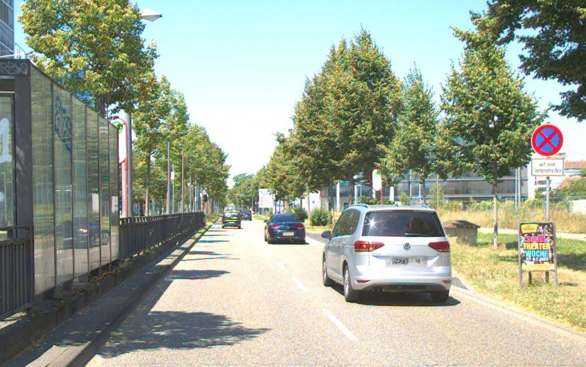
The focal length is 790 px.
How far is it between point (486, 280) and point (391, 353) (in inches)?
351

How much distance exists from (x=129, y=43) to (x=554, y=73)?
11.0m

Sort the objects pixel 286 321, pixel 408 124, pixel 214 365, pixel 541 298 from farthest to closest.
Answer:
pixel 408 124, pixel 541 298, pixel 286 321, pixel 214 365

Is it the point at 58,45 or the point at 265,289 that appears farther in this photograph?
the point at 58,45

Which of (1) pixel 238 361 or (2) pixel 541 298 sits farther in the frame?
(2) pixel 541 298

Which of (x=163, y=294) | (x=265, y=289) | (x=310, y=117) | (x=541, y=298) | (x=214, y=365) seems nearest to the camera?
(x=214, y=365)

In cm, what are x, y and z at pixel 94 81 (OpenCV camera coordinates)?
(-412, -202, 1626)

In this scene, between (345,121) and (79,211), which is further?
(345,121)

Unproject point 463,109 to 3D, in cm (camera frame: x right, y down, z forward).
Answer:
(608, -251, 2892)

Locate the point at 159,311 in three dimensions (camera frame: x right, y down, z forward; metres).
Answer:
(-2.12, 1.92, 12.39)

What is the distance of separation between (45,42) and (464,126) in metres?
16.2

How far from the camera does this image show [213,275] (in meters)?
19.2

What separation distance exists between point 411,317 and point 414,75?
27598mm

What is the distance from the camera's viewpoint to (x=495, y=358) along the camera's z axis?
872 centimetres

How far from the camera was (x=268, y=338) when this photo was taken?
32.4ft

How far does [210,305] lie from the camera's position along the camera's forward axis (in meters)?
13.5

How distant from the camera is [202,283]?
17.2 m

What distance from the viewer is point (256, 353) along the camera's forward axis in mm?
8784

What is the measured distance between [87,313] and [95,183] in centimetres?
309

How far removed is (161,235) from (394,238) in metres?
14.8

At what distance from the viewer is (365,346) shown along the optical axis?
9.32 metres

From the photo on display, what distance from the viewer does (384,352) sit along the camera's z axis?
8976mm

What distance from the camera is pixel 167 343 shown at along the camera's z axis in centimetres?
925
